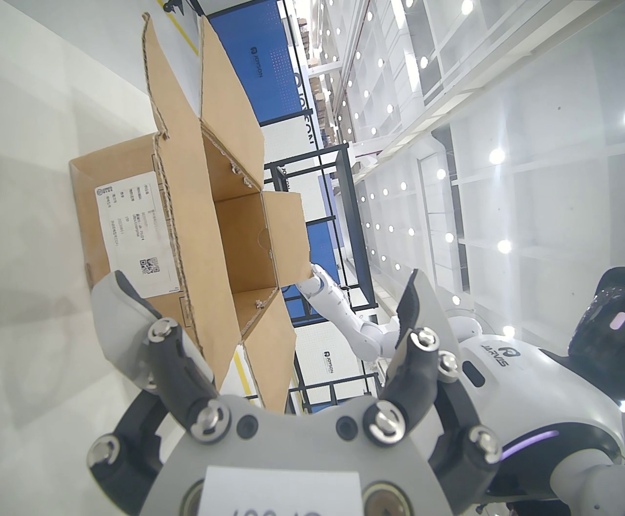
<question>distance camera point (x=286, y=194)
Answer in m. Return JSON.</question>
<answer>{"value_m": 0.581}</answer>
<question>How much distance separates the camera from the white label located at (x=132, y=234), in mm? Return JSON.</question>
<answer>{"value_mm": 244}</answer>
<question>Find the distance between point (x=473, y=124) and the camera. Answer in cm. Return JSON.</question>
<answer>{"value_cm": 407.2}</answer>
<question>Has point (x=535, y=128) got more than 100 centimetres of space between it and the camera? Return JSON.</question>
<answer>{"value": true}</answer>
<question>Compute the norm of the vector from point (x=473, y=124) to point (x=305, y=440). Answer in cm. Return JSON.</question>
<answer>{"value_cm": 574.5}</answer>
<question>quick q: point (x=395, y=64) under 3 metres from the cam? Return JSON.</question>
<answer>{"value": false}</answer>
